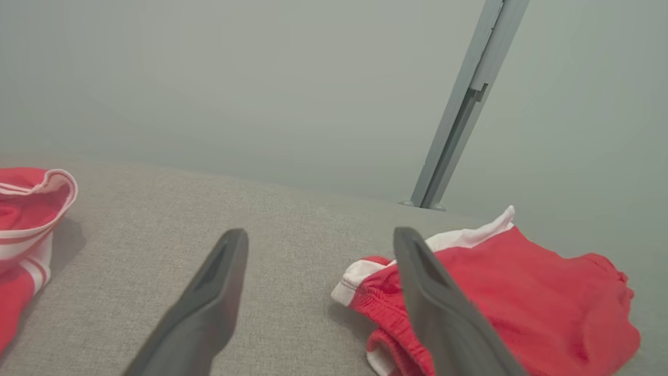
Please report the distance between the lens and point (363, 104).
67.9 cm
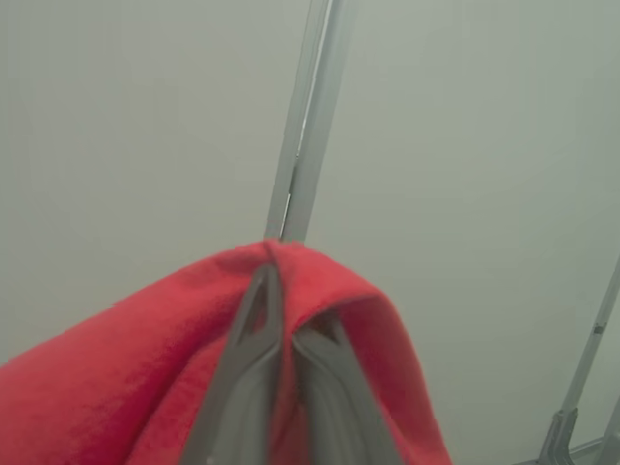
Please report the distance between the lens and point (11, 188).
46.9 cm
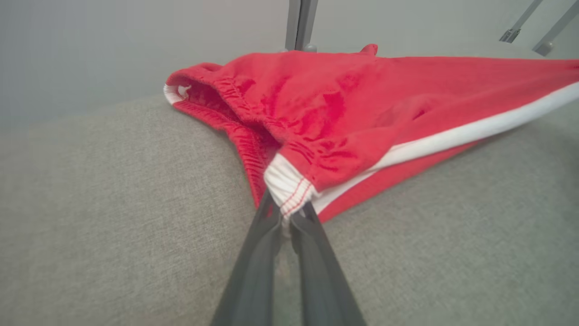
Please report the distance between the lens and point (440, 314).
11.3 cm
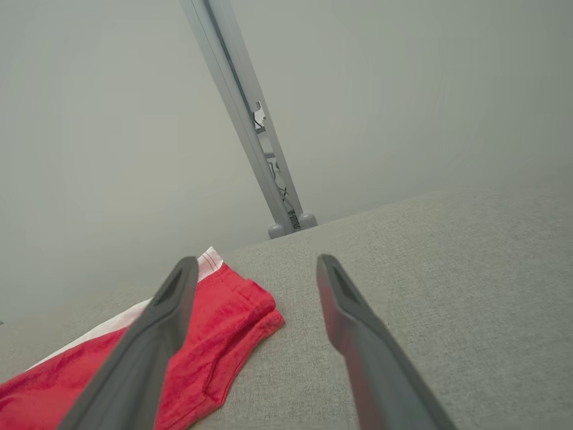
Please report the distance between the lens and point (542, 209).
28.8 cm
